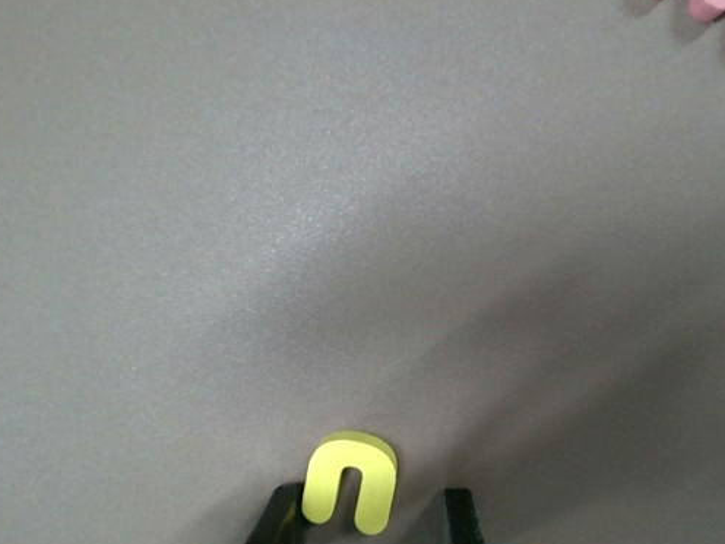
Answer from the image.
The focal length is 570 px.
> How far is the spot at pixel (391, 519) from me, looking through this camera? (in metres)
It's roughly 0.152m from the lens.
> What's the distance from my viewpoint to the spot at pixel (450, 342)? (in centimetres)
It's about 14.9cm away.
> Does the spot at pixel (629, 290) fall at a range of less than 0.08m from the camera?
No
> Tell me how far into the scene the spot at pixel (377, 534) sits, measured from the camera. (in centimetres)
I'd estimate 15.2cm.
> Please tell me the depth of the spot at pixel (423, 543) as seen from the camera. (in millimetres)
151mm from the camera.
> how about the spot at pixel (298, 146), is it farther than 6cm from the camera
Yes
